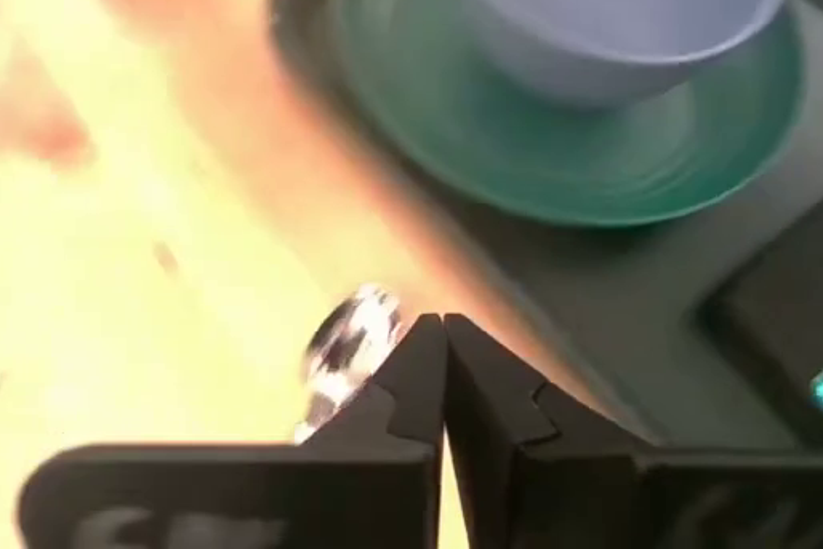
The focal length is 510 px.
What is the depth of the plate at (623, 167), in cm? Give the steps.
True size ≈ 22.3 cm
Edges: (348, 80), (790, 131)
Size in pixels = √((790 - 348)² + (131 - 80)²) = 445 px
Distance from the camera = focal length · true size / size in pixels = 510 · 22.3 / 445 = 25.6 cm
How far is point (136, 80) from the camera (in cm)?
28.3
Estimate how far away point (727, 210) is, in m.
0.276
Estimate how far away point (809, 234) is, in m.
0.268
